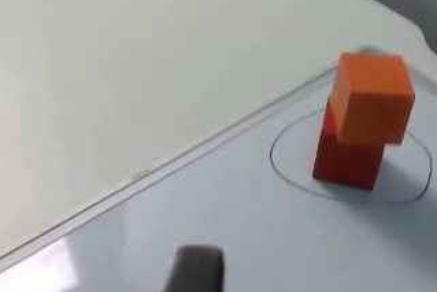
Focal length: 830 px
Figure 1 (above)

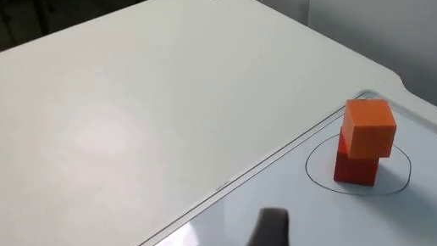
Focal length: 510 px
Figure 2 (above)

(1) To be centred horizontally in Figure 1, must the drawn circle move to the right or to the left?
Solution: left
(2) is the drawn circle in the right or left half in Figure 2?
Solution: right
